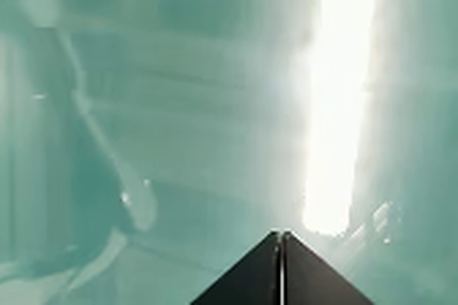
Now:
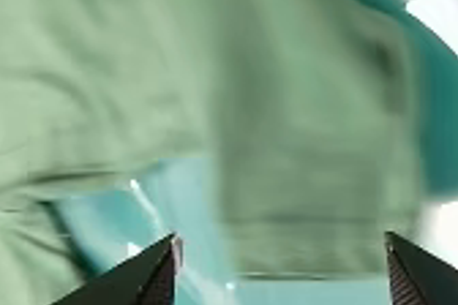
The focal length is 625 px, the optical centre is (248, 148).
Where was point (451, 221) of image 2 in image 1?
out of view
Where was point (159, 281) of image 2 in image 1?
on the gripper
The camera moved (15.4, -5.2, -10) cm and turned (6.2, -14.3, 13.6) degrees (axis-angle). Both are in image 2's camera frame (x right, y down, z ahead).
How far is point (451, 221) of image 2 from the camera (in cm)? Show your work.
In image 1: out of view, so can't triangulate
Depth by eye ≈ 28.4 cm
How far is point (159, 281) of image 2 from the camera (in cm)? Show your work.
In image 1: it moves with the camera, so can't triangulate
Depth by eye ≈ 17.5 cm
